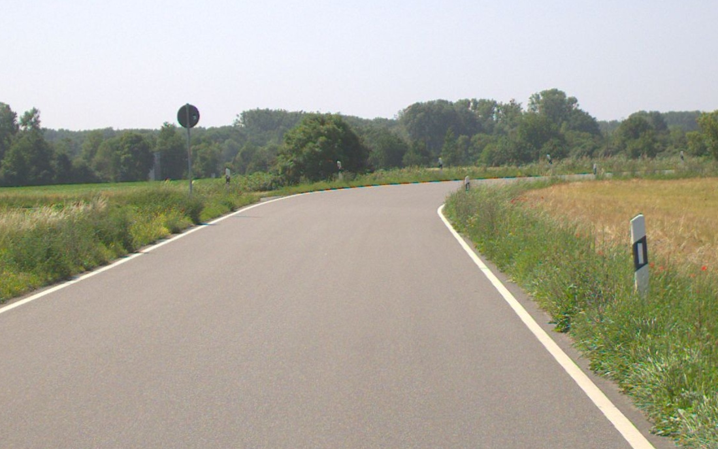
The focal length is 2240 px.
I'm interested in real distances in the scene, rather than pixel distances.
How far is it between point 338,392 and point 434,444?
281 centimetres

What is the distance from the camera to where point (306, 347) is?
18463mm

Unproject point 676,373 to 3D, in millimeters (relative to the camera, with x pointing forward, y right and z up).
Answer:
(13943, 1982, -921)

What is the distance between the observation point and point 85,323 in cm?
2128

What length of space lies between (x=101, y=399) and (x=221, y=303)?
957cm

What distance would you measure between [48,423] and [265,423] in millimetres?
1321

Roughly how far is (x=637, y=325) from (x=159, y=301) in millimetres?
9654

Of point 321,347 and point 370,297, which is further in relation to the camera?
point 370,297

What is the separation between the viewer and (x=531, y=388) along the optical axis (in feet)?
50.2

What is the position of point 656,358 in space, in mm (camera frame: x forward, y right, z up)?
(14721, 1957, -876)

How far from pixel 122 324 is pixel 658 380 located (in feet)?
27.2

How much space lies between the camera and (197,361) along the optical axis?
57.1 feet

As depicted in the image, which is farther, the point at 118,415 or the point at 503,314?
the point at 503,314

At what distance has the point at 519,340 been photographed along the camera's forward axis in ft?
63.4

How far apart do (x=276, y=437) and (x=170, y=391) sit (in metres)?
2.67

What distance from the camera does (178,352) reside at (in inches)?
711

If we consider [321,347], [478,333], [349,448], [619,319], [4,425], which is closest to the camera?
[349,448]

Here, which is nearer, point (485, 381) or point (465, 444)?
point (465, 444)

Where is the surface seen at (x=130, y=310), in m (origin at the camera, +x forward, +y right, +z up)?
(23.32, -2.38, -0.88)

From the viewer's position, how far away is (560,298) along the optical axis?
78.1 feet

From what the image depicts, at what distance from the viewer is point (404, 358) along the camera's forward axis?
17.5 m

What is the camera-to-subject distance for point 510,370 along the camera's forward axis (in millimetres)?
16492

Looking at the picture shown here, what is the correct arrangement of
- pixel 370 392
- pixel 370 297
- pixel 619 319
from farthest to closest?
pixel 370 297 → pixel 619 319 → pixel 370 392
